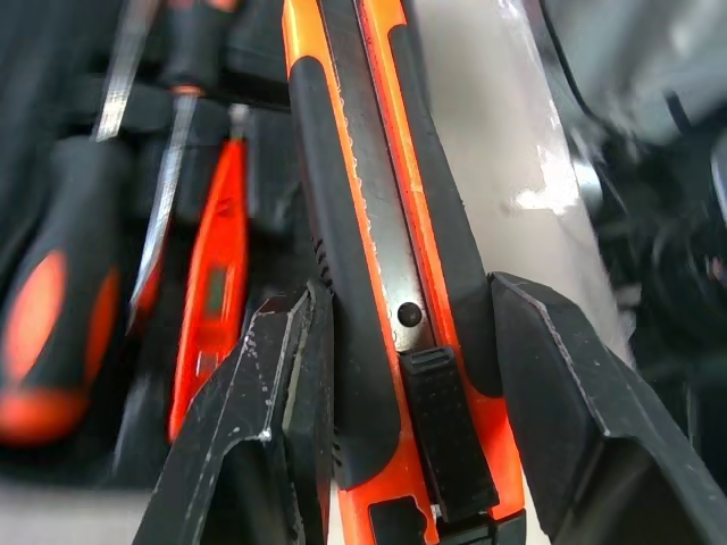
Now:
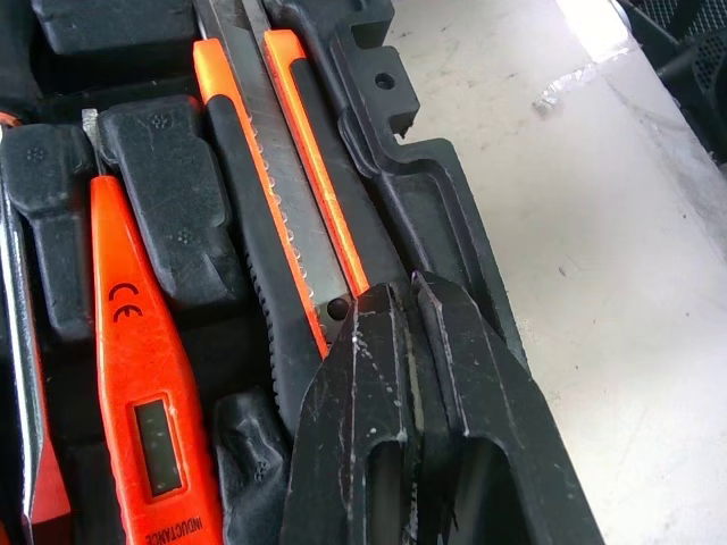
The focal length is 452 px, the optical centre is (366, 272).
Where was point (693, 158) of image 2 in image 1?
[593, 273]
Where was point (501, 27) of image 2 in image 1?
[496, 153]
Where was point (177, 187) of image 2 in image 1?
[277, 162]
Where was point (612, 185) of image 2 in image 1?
[536, 270]
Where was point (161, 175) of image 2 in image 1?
[271, 153]
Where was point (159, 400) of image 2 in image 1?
[225, 268]
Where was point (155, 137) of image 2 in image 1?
[274, 132]
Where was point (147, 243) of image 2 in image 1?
[249, 185]
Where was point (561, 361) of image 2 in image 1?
hidden
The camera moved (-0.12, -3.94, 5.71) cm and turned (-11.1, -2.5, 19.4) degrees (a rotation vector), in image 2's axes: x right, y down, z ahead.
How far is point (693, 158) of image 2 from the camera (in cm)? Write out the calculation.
Match in image 1: (593, 273)
Lens distortion: small
Corrected for the turn = (593, 273) rotated by (11.1, 2.5, -19.4) degrees = (598, 101)
Shift in x = 598 - 693 = -95 px
Pixels from centre = 598 - 366 = 232 px
Depth = (focal length · move right - pixels from centre · move ahead) / shift = (452 · (-0.12) - 232 · 5.71) / (-95) = (-54.24 - 1324.72) / (-95) = -1378.96 / (-95) = 14.5 cm
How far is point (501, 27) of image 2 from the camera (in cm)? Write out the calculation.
Match in image 1: (496, 153)
Lens distortion: small
Corrected for the turn = (496, 153) rotated by (11.1, 2.5, -19.4) degrees = (462, 7)
Shift in x = 462 - 501 = -39 px
Pixels from centre = 462 - 366 = 96 px
Depth = (focal length · move right - pixels from centre · move ahead) / shift = (452 · (-0.12) - 96 · 5.71) / (-39) = (-54.24 - 548.16) / (-39) = -602.4 / (-39) = 15.4 cm
